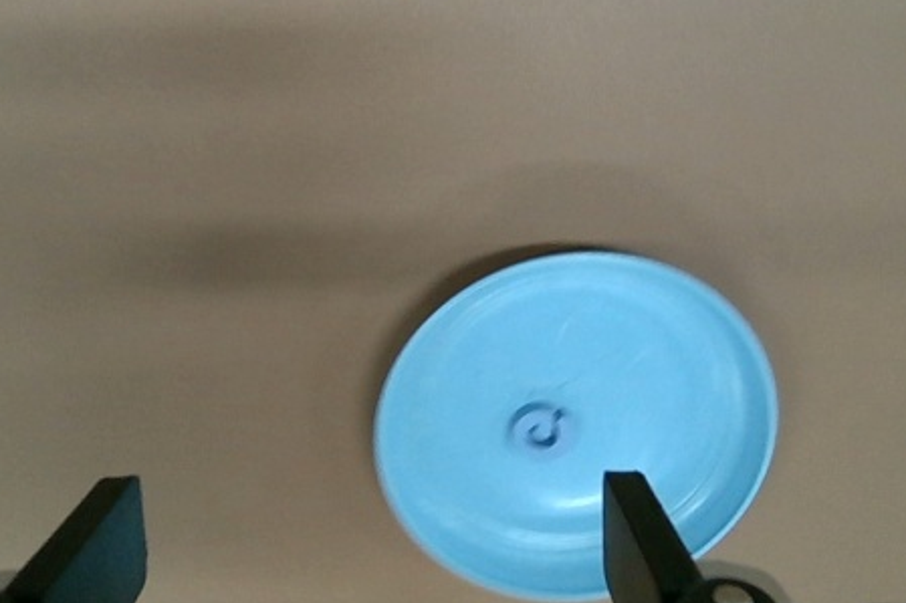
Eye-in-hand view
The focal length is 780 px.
Estimate the camera's range to the blue plate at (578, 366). [cm] Round it.
=> 39 cm
I'm aiming for the blue plate: left or right from here?
=> right
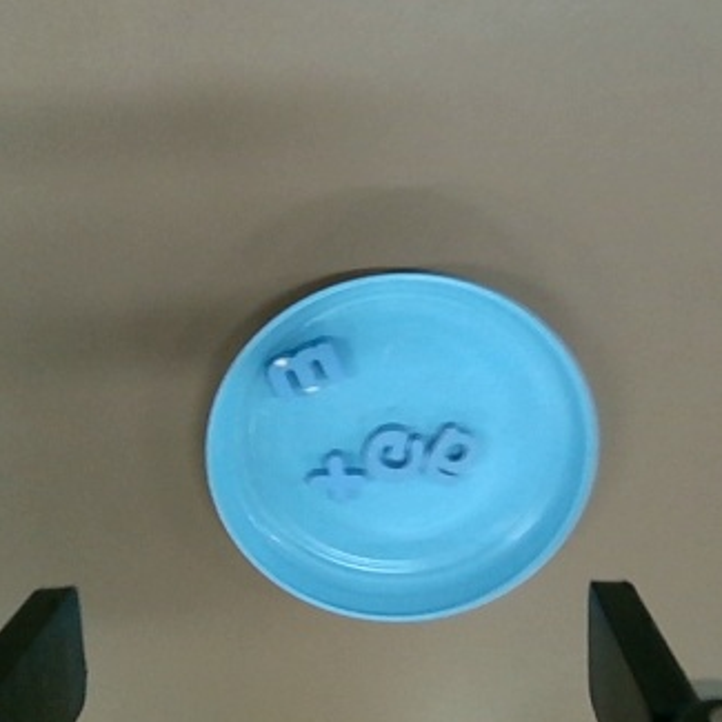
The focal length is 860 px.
Estimate the camera's range to the blue plate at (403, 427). [cm] Round it.
=> 45 cm
I'm aiming for the blue plate: left or right from here?
=> right
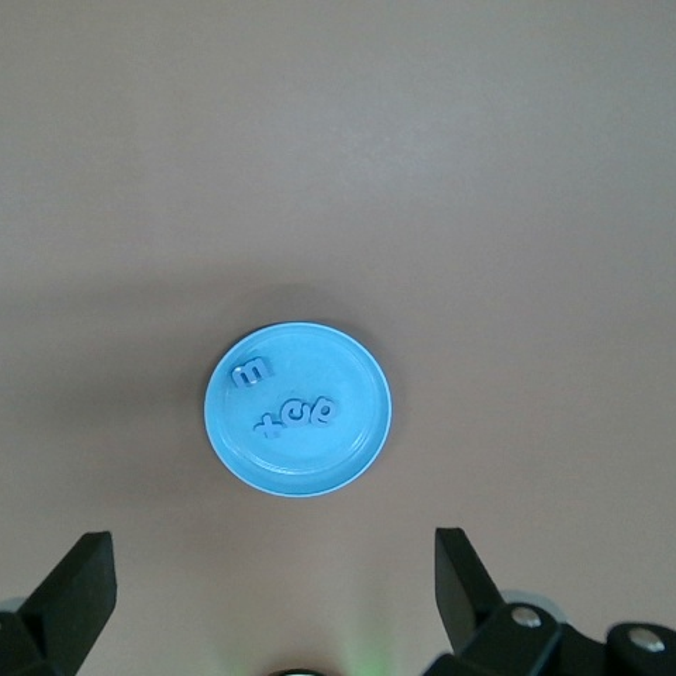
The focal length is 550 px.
Estimate the camera's range to the blue plate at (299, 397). [cm] Round it.
=> 59 cm
